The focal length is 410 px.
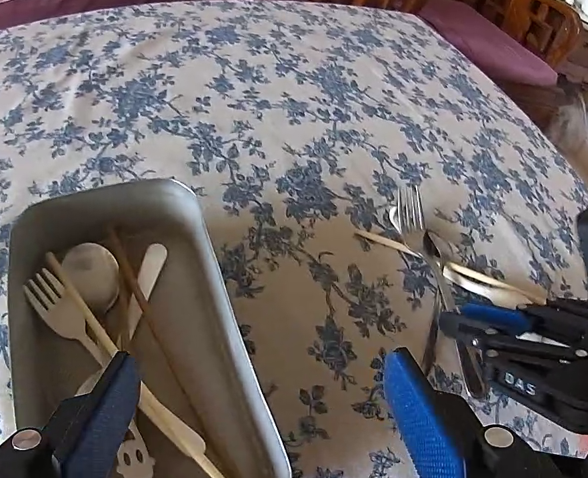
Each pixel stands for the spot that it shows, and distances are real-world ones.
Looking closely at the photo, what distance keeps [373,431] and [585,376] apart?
0.132m

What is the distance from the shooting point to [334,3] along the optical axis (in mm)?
879

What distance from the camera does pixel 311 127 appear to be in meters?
0.405

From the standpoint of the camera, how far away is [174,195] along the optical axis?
0.256 meters

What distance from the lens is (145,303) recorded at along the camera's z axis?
0.240 metres

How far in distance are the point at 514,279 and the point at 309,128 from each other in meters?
0.246

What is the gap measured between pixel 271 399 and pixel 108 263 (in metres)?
0.135

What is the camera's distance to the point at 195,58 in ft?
1.497

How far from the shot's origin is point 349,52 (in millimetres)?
538

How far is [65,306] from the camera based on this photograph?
0.226 m

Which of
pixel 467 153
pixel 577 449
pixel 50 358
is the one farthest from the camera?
pixel 467 153

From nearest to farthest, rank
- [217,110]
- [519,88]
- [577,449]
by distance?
1. [577,449]
2. [217,110]
3. [519,88]

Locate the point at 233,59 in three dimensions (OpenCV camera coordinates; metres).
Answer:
(-0.071, -0.221, 0.467)

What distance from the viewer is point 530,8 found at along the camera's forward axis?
1.107 m

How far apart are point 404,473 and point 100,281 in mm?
227

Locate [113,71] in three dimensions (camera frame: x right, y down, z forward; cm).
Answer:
(-20.5, -19.6, 41.2)

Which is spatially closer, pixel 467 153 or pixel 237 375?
pixel 237 375

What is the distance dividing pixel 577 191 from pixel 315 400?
18.16 inches

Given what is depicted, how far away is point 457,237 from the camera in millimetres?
350

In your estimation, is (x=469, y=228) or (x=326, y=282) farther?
(x=469, y=228)

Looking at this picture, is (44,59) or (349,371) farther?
(44,59)

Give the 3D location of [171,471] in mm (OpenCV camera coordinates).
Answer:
(-66, 129, 194)

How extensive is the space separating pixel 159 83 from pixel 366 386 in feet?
1.199
